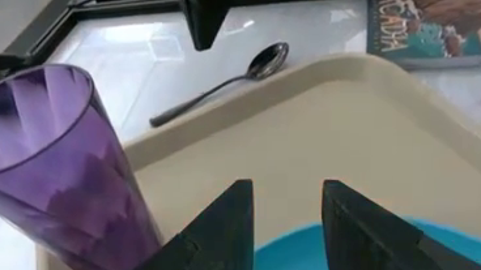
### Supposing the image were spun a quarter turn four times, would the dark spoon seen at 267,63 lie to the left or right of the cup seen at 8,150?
right

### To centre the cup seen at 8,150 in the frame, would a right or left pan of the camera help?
left

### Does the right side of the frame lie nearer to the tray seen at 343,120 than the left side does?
yes

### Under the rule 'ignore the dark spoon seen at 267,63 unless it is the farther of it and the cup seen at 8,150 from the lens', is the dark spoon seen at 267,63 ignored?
no

